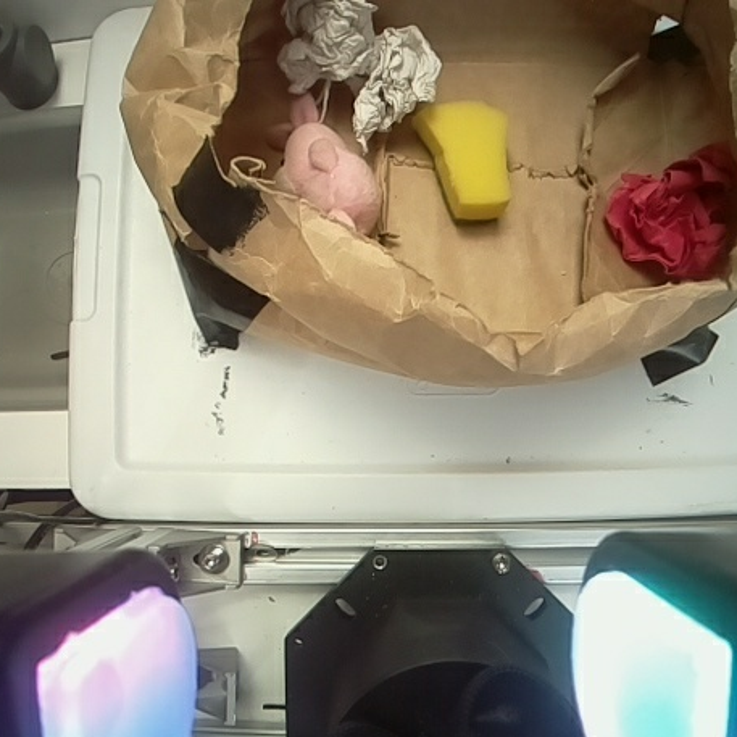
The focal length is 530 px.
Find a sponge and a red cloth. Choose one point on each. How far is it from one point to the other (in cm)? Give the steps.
Sponge: pixel (468, 158), depth ≈ 24.3 cm
Red cloth: pixel (668, 216), depth ≈ 24.0 cm
Difference in the image plane ≈ 9.7 cm
Depth difference = 24.3 − 24.0 = 0.3 cm
Straight-line distance = √(difference in the image plane² + depth difference²) = √(9.7² + 0.3²) = 9.7 cm
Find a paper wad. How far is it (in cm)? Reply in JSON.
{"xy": [358, 57], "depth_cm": 23.2}
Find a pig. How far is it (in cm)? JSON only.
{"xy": [324, 170], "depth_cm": 22.8}
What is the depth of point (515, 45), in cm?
27.2
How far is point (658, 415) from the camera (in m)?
0.269
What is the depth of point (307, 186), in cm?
23.4
